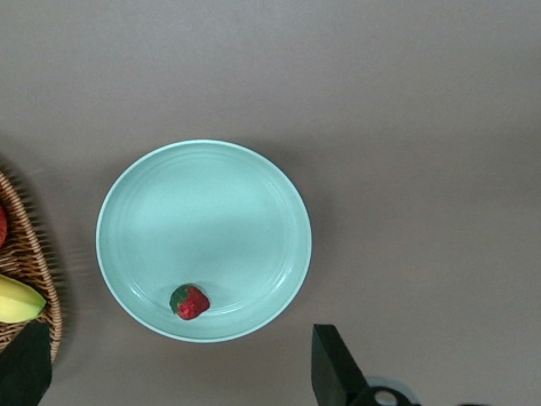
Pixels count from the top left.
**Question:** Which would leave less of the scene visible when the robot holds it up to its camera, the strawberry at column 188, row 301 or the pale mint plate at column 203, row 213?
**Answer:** the pale mint plate

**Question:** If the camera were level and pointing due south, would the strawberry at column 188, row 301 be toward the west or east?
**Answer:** east

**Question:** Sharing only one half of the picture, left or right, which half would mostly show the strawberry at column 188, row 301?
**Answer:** left

